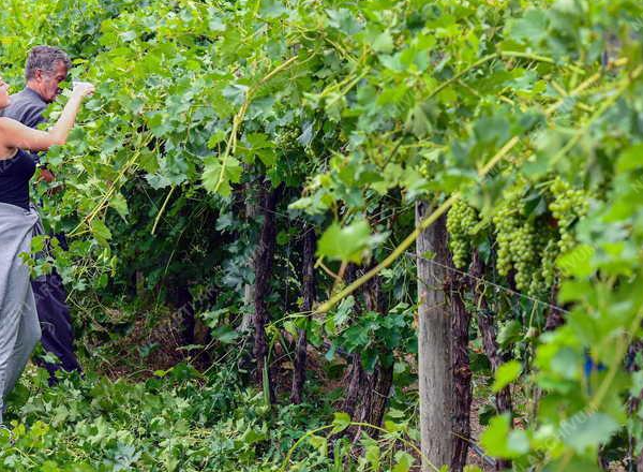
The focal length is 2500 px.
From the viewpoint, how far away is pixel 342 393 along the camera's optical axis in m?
11.6

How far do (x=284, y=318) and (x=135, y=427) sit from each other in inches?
32.7

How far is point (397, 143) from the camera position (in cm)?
646

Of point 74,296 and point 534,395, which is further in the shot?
point 74,296

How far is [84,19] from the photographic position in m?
14.9

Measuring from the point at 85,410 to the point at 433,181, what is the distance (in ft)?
20.1

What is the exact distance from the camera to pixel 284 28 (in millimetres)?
8230

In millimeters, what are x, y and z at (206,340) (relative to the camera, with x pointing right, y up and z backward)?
(-613, -556, -13301)

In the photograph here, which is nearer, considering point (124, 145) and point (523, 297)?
point (523, 297)

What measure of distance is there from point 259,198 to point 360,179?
209 inches

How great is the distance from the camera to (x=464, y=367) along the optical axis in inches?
333

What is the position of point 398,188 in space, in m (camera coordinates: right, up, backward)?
(0.28, 0.17, -9.10)

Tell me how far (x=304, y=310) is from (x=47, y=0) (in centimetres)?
591

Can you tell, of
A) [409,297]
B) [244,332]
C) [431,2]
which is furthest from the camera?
[244,332]

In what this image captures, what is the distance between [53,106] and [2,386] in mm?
1549

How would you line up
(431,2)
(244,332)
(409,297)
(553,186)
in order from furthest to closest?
(244,332), (409,297), (431,2), (553,186)

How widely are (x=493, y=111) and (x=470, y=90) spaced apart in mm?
244

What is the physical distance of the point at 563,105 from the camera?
5156 mm

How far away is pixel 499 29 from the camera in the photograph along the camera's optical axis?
708 centimetres

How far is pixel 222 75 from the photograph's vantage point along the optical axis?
8.45 meters

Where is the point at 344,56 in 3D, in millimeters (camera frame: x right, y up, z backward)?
(72, 557, -7772)

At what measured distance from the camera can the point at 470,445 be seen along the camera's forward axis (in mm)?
9200

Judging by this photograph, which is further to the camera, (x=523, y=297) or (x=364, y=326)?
(x=364, y=326)
